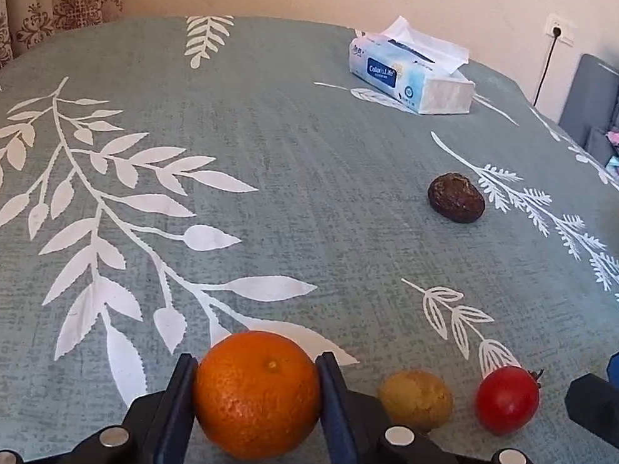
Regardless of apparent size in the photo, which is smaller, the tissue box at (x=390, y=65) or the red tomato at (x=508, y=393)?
the red tomato
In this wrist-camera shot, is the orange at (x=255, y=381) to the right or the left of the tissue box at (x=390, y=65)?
left
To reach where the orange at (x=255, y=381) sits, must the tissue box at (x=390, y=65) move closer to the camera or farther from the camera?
closer
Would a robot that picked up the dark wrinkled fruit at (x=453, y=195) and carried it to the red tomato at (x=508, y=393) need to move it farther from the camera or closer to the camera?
closer
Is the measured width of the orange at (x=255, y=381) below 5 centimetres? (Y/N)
Y
